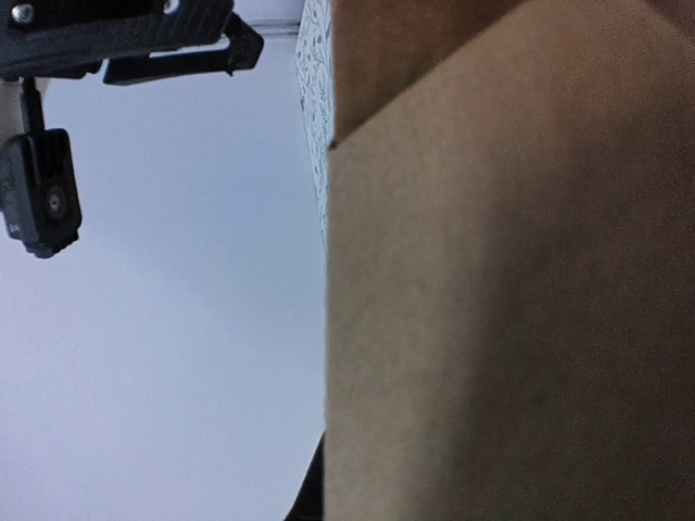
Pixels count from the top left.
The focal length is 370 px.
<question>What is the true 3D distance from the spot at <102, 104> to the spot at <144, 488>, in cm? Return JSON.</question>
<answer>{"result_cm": 72.2}</answer>
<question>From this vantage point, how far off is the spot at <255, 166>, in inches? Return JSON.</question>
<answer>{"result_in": 24.9}</answer>
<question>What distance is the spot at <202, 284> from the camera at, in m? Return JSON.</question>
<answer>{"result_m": 0.583}</answer>
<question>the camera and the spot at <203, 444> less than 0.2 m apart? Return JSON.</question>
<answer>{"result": false}</answer>
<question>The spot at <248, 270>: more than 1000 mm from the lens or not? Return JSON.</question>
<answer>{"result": false}</answer>
